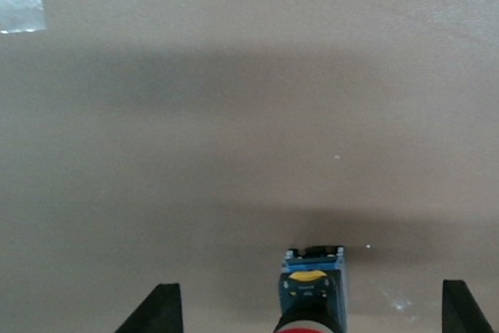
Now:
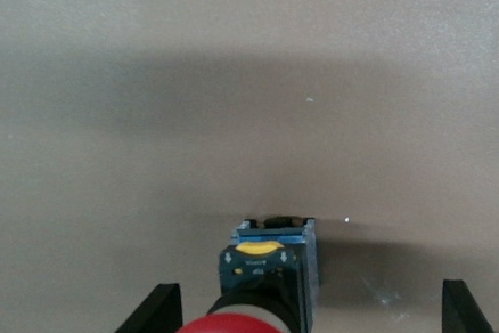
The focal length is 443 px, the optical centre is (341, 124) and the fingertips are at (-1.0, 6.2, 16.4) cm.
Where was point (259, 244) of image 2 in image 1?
[307, 273]
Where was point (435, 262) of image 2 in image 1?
[437, 276]
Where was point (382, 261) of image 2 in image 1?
[396, 276]
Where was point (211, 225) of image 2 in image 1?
[263, 255]
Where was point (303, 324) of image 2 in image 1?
[341, 331]
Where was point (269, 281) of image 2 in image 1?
[318, 301]
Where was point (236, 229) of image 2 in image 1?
[285, 259]
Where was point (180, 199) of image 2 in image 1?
[238, 233]
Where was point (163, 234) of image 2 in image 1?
[226, 265]
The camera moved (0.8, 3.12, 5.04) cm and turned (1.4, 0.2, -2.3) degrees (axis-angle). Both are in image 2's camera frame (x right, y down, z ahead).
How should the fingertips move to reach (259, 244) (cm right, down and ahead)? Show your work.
Match in image 1: (307, 273)
Lens distortion: small
With the camera's turn undone = (307, 273) rotated by (-1.4, -0.2, 2.3) degrees = (299, 284)
Disparity in x = 299 - 259 = 40 px
Pixels from centre = 299 - 341 = -42 px
Depth = (focal length × move right - pixels from centre × move ahead) / disparity = (443 × 0.8 - (-42) × 5.04) / 40 = (354.4 - (-211.68)) / 40 = 566.08 / 40 = 14.2 cm
Right of the camera = (x - centre x) × depth / focal length = (259 - 341) × 14.2 / 443 = -2.6 cm
Down from the camera = (y - centre y) × depth / focal length = (244 - 124) × 14.2 / 443 = 3.8 cm
Offset = (right, down, depth) - fingertips = (-2.6, 3.8, 14.2) - (-1.0, 6.2, 16.4) = (-1.6, -2.4, -2.2) cm
Is that point where the fingertips would close? no
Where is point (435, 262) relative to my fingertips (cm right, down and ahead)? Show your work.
Match in image 1: (437, 276)
Lens distortion: small
With the camera's turn undone = (437, 276) rotated by (-1.4, -0.2, 2.3) degrees = (430, 292)
Disparity in y = 292 - 262 = 30 px
Pixels from centre = 292 - 124 = 168 px
Depth = (focal length × move down - pixels from centre × move ahead) / disparity = (443 × 3.12 - 168 × 5.04) / 30 = (1382.16 - 846.72) / 30 = 535.44 / 30 = 17.8 cm
Right of the camera = (x - centre x) × depth / focal length = (435 - 341) × 17.8 / 443 = 3.8 cm
Down from the camera = (y - centre y) × depth / focal length = (262 - 124) × 17.8 / 443 = 5.5 cm
Offset = (right, down, depth) - fingertips = (3.8, 5.5, 17.8) - (-1.0, 6.2, 16.4) = (4.8, -0.7, 1.4) cm
Is that point where the fingertips would close? maybe
